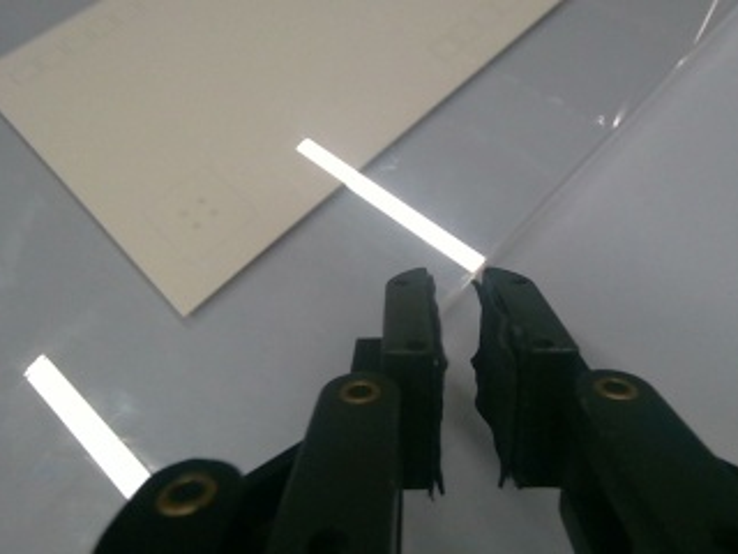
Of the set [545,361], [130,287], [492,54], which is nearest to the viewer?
[545,361]

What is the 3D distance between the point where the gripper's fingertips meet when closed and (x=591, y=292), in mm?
58

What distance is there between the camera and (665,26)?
18.5 cm

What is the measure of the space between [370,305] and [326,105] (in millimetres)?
80

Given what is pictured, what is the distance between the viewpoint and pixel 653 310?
140 mm

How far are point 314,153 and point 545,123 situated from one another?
3.21 inches

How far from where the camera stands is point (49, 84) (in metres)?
0.201

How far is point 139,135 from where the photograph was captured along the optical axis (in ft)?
0.609

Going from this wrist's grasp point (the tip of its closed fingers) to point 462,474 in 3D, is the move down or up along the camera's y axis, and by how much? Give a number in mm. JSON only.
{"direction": "down", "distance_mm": 39}

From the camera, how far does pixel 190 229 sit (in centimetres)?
16.6

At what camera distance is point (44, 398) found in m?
0.148

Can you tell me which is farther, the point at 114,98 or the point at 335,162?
the point at 114,98

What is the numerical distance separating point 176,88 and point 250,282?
3.50 inches

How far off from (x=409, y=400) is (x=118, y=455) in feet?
0.334

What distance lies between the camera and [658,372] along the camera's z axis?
0.132 m

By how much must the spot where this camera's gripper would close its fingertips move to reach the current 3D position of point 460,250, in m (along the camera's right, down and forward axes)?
(0.010, -0.015, 0.043)

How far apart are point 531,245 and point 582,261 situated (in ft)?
0.053

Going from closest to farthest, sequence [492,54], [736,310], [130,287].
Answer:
1. [736,310]
2. [130,287]
3. [492,54]

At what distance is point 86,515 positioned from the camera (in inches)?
5.25

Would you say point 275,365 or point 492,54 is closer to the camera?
point 275,365

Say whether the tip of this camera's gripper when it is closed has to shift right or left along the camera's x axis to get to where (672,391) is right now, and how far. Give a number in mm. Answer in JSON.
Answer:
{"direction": "right", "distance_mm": 64}

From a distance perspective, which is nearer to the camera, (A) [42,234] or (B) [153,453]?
(B) [153,453]

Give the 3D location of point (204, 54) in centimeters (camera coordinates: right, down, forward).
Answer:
(-6.4, -8.7, 20.1)

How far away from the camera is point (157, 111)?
190mm

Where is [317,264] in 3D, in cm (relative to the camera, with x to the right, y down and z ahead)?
(-1.6, -0.4, 15.8)

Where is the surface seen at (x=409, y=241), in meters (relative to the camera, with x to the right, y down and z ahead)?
(0.013, -0.011, 0.158)
